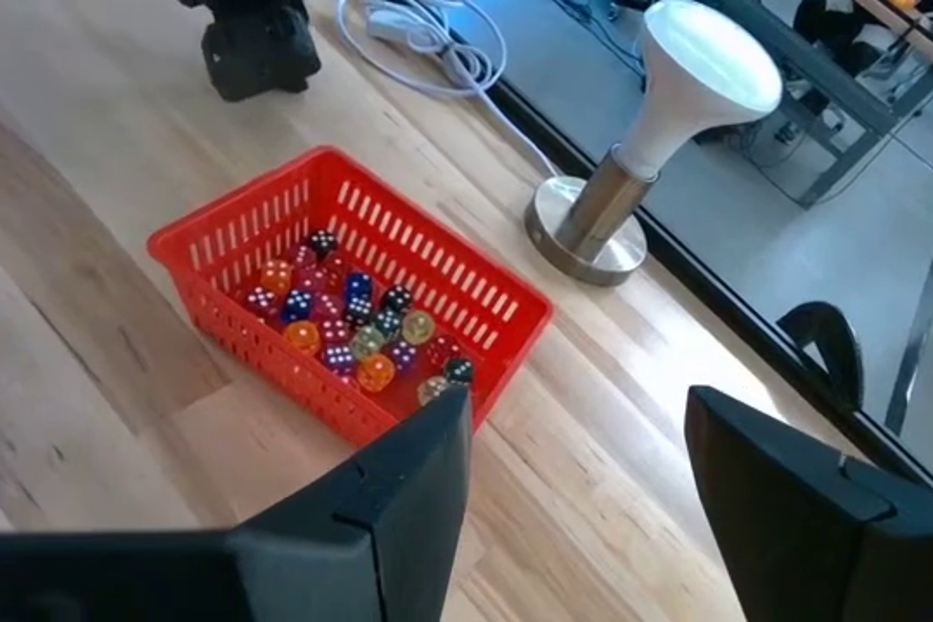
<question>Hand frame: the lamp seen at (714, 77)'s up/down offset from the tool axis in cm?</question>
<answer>Up by 6.8 centimeters.</answer>
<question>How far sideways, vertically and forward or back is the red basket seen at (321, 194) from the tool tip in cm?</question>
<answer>Left by 12.8 centimeters / up by 0.7 centimeters / forward by 21.3 centimeters.</answer>
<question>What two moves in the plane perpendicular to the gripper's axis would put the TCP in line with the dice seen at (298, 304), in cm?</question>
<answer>Left by 13.0 centimeters / down by 4.1 centimeters.</answer>
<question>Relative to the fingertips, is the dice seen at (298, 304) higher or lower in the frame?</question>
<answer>Higher.</answer>
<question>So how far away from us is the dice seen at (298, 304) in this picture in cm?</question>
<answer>Roughly 28.1 centimeters.</answer>
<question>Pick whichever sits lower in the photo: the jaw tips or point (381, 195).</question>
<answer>The jaw tips.</answer>
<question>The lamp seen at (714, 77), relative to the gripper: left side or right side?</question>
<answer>Right.</answer>
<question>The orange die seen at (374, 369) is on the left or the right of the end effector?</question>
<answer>Left.</answer>
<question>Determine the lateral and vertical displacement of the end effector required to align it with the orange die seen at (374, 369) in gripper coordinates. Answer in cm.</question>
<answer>Left by 9.1 centimeters / down by 7.1 centimeters.</answer>
